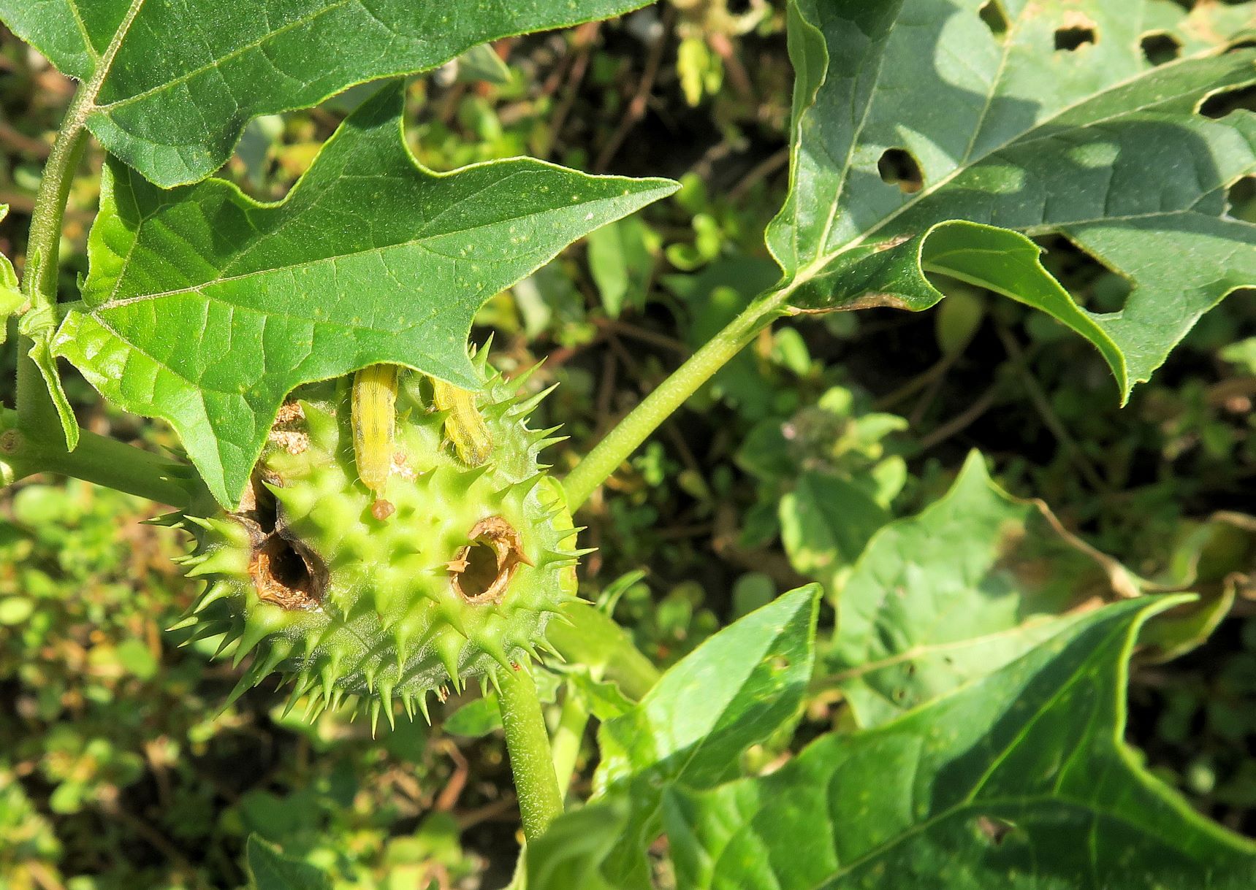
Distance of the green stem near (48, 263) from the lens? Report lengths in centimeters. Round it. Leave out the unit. 16
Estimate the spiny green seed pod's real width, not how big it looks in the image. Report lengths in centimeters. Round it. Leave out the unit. 4
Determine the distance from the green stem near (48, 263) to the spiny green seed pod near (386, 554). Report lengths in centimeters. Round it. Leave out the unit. 5
